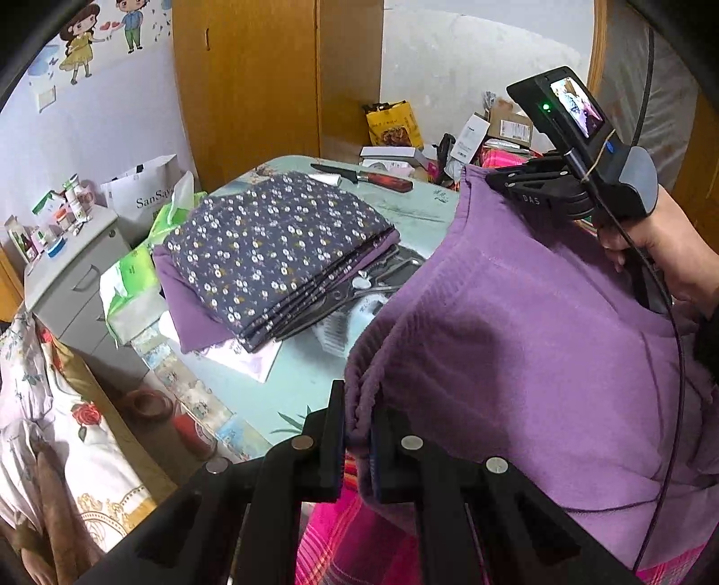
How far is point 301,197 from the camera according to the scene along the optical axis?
1.117ft

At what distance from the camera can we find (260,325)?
259 millimetres

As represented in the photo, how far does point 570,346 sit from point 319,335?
242mm

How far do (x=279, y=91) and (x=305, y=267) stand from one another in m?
0.832

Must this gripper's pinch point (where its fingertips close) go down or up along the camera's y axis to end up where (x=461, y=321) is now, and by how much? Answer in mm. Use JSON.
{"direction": "up", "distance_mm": 32}

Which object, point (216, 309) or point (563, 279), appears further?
point (216, 309)

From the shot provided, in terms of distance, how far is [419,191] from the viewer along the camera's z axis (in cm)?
51.6

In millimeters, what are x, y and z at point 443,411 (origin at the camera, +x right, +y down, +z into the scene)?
(41, 45, 120)

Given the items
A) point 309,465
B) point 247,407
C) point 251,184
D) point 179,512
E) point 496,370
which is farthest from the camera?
point 251,184

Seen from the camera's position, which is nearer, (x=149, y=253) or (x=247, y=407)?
(x=247, y=407)

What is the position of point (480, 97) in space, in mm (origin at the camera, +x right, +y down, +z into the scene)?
(547, -970, 844)

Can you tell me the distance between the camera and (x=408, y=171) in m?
1.060

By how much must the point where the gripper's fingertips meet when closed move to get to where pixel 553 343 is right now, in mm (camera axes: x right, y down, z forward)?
(124, -18, 11)

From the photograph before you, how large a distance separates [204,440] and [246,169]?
1.009 meters

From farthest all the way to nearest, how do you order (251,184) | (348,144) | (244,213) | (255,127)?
(348,144)
(255,127)
(251,184)
(244,213)

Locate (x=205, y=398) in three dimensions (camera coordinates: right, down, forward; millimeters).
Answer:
(-158, 85, 247)

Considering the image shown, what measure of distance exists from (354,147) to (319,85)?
42.0cm

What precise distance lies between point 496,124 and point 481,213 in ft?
3.447

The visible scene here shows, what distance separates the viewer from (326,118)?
0.787 meters

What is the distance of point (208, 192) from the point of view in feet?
3.943

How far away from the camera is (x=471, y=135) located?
0.900 meters

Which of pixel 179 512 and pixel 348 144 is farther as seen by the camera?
pixel 348 144

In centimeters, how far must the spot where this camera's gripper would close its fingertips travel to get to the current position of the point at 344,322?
18.4

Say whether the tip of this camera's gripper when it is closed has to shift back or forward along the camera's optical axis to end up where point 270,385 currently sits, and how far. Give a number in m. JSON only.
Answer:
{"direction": "forward", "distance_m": 0.132}

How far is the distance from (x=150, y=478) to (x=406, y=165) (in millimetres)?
1375

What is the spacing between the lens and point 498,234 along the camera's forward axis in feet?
0.626

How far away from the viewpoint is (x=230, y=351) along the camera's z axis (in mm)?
268
